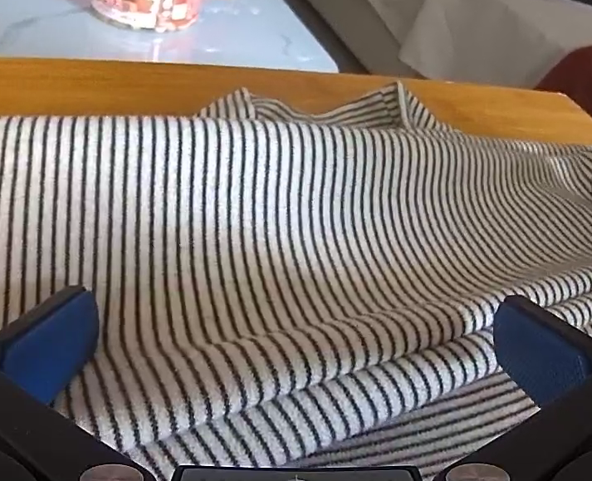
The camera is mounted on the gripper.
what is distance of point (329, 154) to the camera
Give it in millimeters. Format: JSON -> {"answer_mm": 191}
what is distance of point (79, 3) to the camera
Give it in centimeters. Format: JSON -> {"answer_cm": 61.1}
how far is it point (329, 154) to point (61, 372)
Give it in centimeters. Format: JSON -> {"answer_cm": 10.7}
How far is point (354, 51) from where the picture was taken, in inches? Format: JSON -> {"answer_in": 62.0}
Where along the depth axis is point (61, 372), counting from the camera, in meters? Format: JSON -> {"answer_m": 0.119}
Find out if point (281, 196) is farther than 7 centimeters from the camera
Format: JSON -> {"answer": true}
